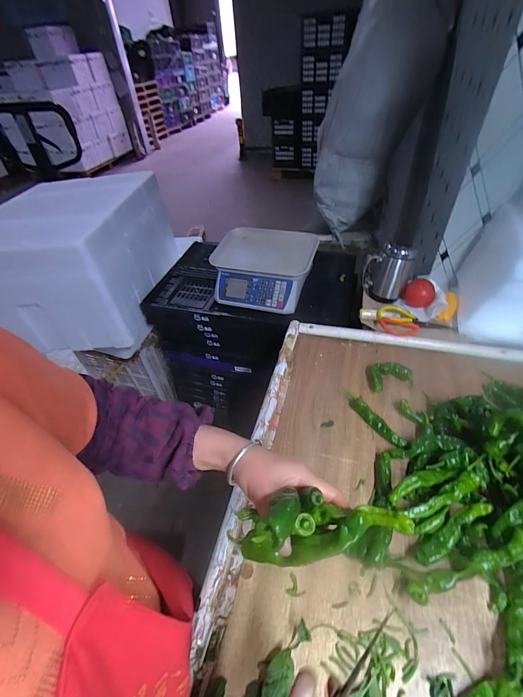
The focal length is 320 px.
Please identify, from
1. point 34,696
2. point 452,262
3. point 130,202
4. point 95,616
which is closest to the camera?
point 34,696

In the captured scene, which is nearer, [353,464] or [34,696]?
[34,696]

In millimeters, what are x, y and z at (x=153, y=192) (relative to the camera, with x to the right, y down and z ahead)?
(-381, -550, 1111)

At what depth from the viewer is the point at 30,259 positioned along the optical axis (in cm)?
76.2

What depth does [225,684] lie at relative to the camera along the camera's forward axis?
363 millimetres

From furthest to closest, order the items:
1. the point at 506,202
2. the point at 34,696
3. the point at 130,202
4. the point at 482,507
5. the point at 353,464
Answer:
the point at 130,202
the point at 506,202
the point at 353,464
the point at 482,507
the point at 34,696

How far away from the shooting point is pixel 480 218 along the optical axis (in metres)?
0.742

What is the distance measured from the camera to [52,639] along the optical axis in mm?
168

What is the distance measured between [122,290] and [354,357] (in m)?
0.641

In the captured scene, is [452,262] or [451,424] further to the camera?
[452,262]

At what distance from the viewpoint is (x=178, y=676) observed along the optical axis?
0.266 metres

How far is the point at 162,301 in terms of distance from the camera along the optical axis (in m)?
0.956

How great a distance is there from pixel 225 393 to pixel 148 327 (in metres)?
0.346

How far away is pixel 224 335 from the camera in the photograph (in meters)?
0.964

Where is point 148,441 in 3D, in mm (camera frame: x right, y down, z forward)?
(-130, 107, 365)

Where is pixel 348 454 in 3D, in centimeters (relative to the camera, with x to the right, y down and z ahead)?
(15.4, 18.7, 55.9)

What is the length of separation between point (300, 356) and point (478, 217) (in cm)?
53.1

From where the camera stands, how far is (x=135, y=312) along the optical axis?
0.950 meters

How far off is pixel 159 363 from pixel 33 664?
1.092 meters

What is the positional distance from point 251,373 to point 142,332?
1.215 feet

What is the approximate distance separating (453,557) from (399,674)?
151 millimetres

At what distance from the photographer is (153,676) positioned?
25.0cm

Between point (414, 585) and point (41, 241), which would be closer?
point (414, 585)
